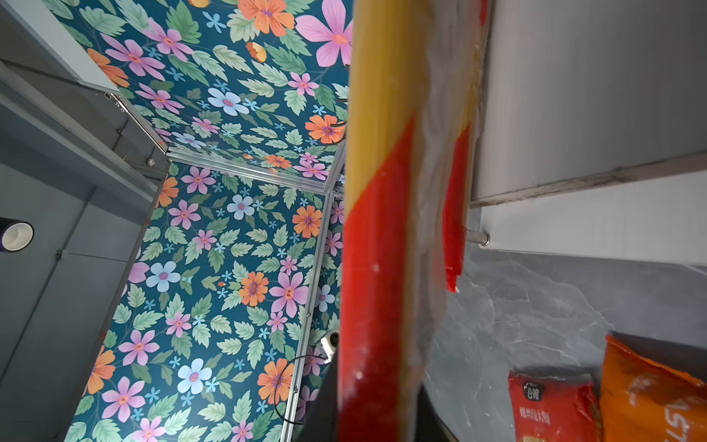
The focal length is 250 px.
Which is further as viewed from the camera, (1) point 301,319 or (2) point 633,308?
(1) point 301,319

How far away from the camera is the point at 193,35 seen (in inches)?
17.39

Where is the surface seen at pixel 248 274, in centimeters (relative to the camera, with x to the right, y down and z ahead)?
(-40.7, 19.3, 86.9)

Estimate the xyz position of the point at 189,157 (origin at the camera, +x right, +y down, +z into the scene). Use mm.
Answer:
(-628, -196, 886)

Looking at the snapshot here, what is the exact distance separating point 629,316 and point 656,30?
1.381ft

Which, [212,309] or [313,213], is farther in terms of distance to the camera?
[313,213]

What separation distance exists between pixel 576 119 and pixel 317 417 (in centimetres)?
15.3

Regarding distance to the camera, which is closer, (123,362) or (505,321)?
(505,321)

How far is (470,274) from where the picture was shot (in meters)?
0.680

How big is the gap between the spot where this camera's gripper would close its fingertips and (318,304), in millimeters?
852

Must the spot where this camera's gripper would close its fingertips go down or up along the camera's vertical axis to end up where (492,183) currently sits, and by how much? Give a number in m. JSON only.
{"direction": "up", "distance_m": 0.070}

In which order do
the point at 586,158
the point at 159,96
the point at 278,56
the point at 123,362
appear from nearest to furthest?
1. the point at 586,158
2. the point at 278,56
3. the point at 159,96
4. the point at 123,362

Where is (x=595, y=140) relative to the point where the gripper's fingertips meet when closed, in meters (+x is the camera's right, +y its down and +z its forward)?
(0.098, -0.081, 0.011)

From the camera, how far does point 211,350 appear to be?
780 mm

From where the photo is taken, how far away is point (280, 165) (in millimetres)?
885

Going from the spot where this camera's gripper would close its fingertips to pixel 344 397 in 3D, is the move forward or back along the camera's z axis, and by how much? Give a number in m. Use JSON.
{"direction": "back", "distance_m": 0.038}

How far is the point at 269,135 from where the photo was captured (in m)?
0.717

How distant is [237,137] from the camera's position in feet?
2.437

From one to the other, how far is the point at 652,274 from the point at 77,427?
4.153 feet

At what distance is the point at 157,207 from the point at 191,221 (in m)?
0.116

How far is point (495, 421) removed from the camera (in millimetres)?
517

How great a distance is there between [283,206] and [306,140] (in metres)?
0.333

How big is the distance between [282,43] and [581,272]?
639mm

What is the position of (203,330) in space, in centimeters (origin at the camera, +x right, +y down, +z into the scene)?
(-51.7, 34.5, 78.9)

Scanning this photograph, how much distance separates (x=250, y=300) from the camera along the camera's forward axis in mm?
851

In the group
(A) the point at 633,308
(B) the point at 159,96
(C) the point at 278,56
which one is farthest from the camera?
(B) the point at 159,96

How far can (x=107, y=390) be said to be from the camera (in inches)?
26.96
